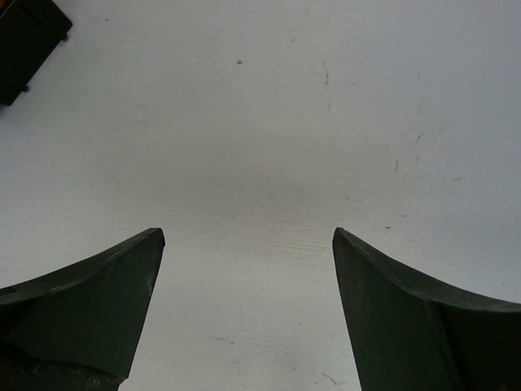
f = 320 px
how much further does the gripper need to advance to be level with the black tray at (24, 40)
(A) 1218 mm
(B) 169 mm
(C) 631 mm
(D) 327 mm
D
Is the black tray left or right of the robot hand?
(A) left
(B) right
A
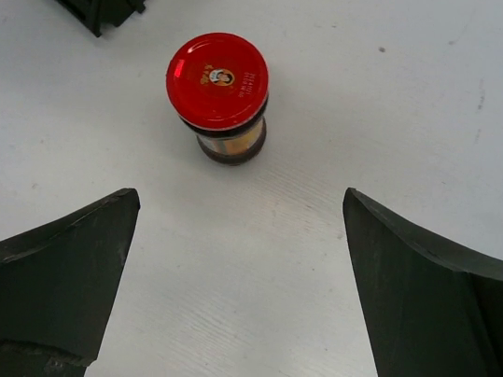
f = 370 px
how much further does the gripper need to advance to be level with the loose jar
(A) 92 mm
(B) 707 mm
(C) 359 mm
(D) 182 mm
A
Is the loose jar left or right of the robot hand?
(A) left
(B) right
A
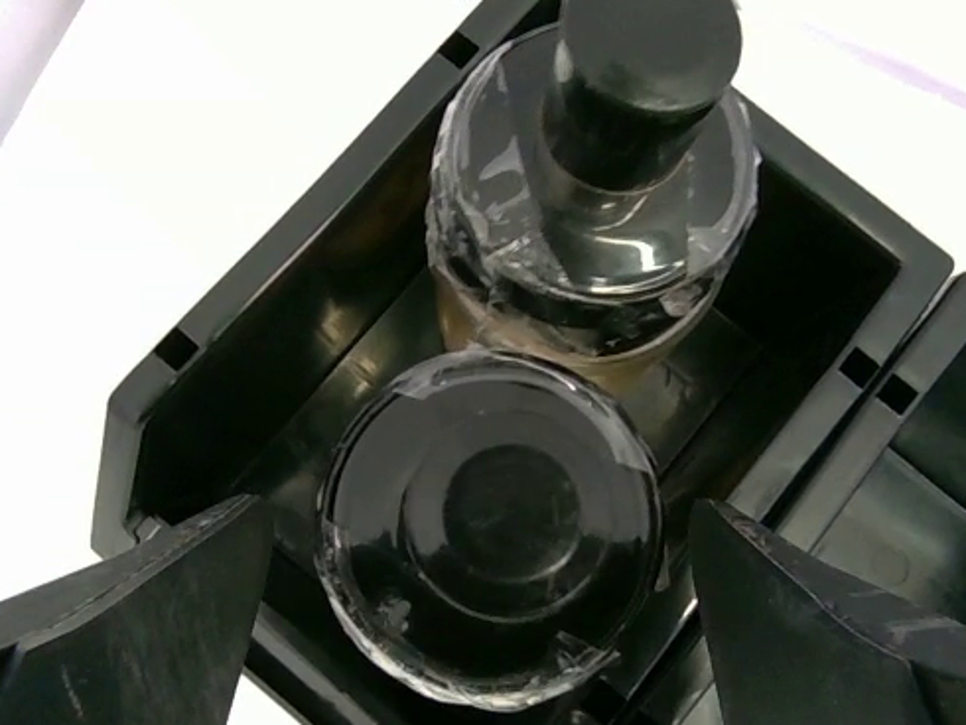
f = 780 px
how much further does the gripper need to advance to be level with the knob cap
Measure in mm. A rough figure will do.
19 mm
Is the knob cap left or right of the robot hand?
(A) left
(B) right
B
